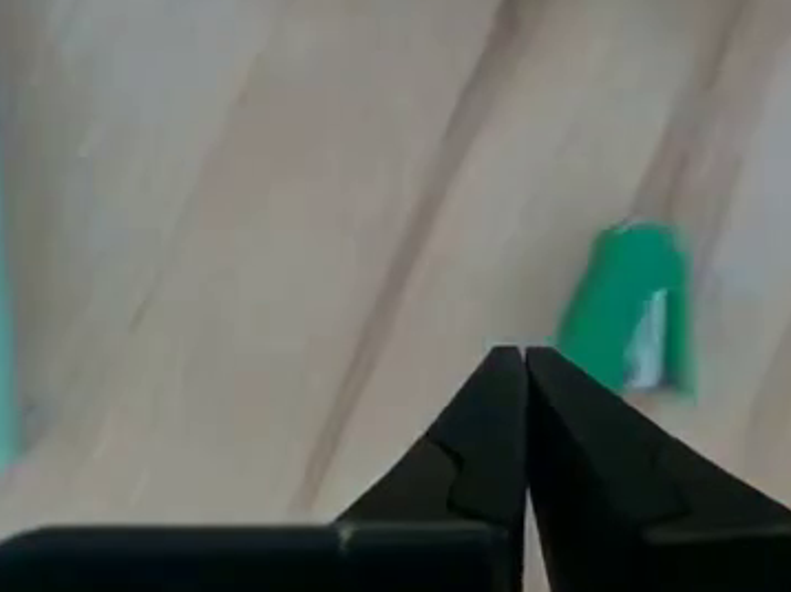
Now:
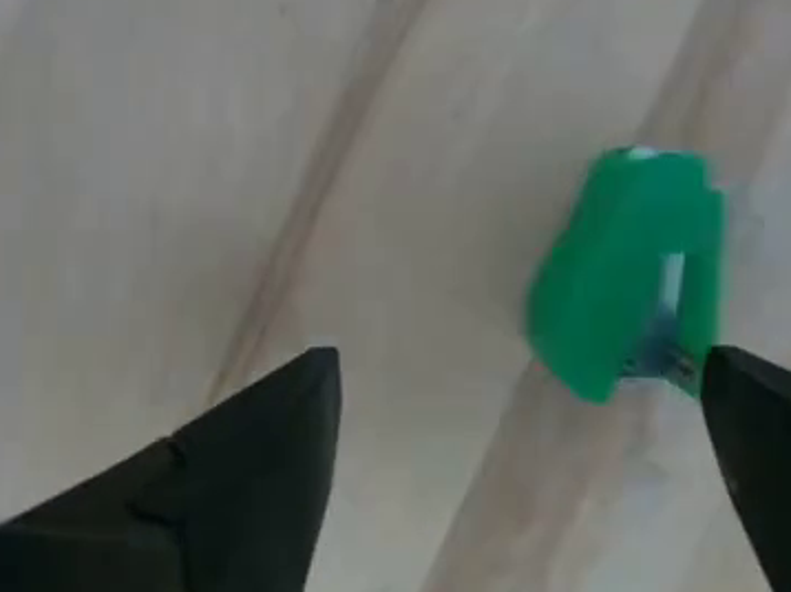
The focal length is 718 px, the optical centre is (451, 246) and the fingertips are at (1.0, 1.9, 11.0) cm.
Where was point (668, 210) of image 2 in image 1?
[645, 268]
